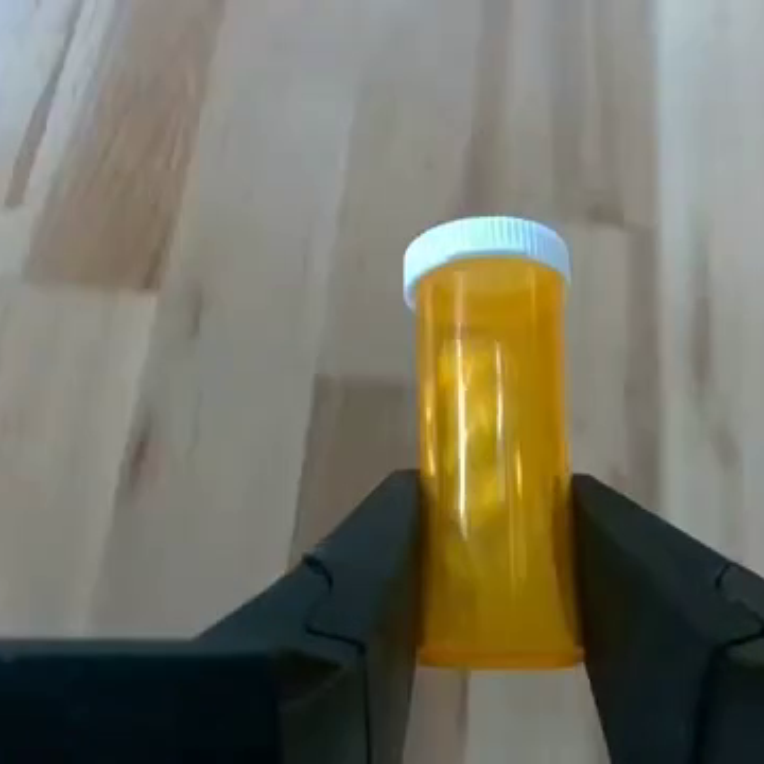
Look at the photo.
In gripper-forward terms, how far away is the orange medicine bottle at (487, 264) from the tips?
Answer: 0.007 m
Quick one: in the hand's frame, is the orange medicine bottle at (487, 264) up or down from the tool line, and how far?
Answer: 0.037 m up
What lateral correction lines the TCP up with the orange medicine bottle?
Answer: 0.003 m to the left
